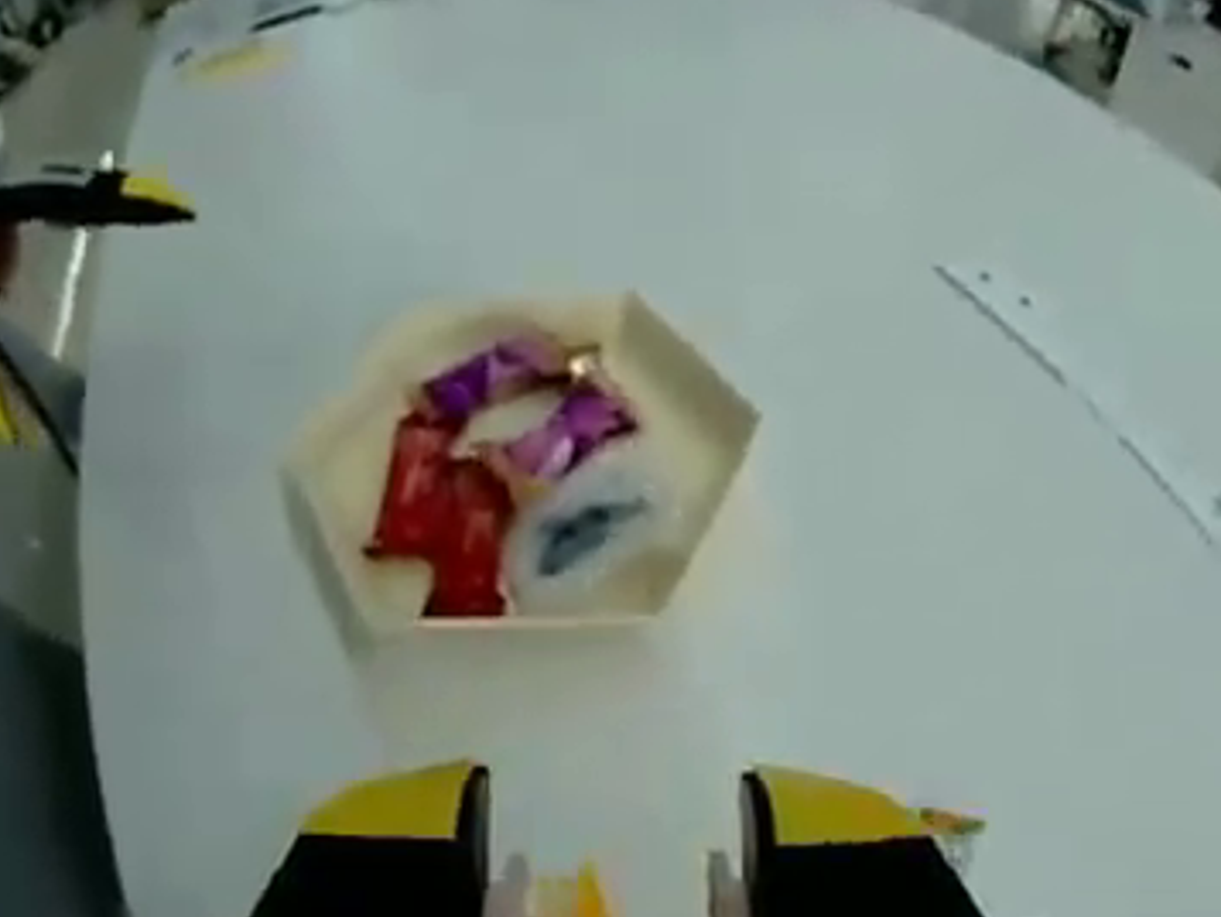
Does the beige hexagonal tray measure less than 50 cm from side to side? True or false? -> true
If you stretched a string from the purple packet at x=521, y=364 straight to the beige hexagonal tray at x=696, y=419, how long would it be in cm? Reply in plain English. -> I'd say 9.3 cm.
